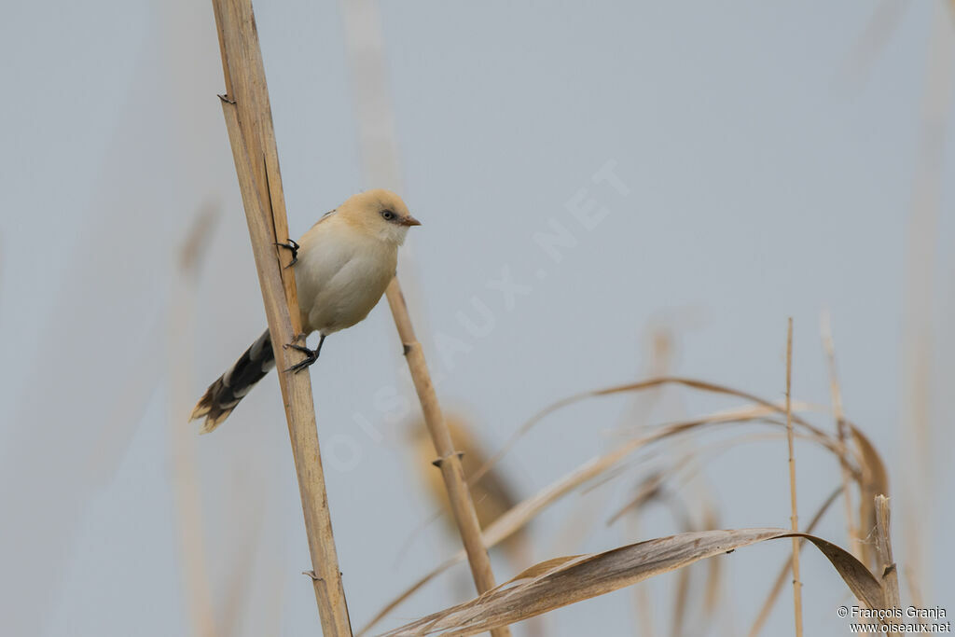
### how wide is the bird near x=323, y=289, more than 0.8 inches? Return JSON.
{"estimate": true}

### Give me the depth of the bird near x=323, y=289. Give it in inches. Return JSON.
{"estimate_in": 20.9}

